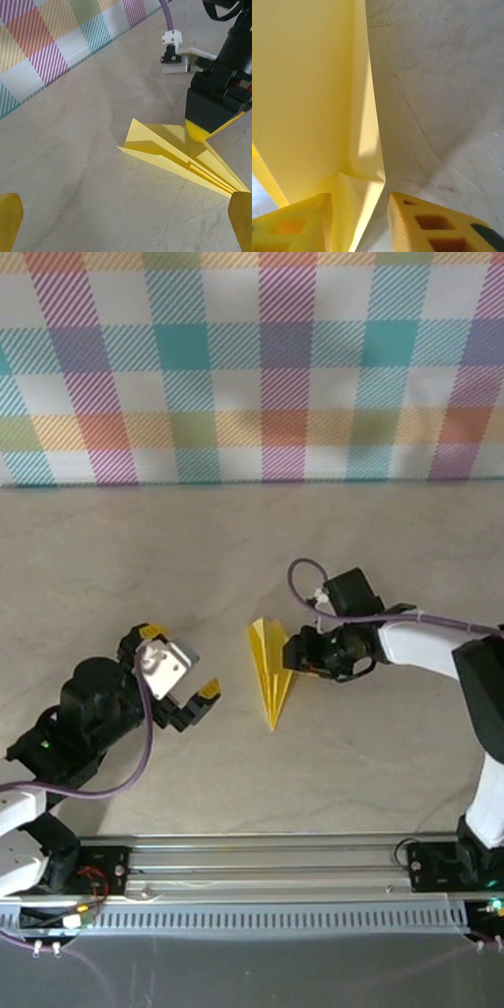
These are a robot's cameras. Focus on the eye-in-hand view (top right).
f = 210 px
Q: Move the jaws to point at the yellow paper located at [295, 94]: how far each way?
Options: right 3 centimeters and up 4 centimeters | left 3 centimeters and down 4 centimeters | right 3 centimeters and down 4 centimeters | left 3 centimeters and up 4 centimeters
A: left 3 centimeters and up 4 centimeters
